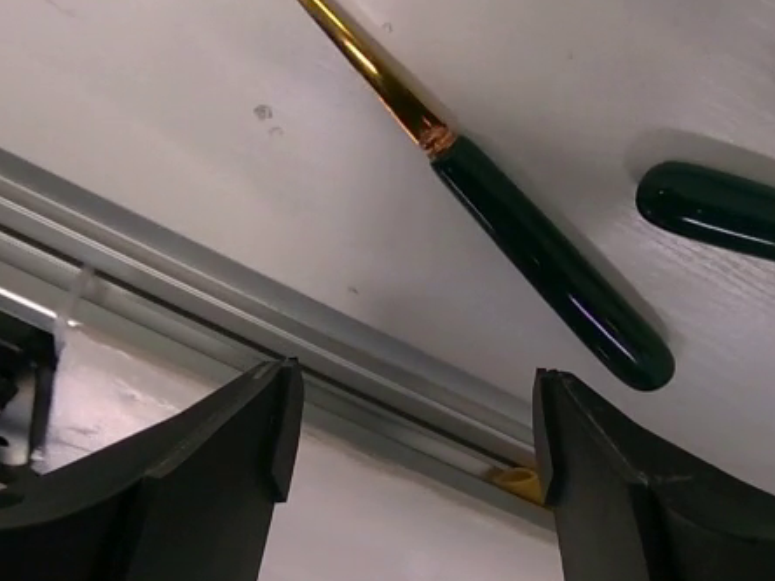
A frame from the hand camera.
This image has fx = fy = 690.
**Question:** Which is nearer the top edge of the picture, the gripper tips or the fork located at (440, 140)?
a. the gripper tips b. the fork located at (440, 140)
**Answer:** b

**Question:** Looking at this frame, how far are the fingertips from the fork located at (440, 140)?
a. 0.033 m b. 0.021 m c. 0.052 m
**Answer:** c

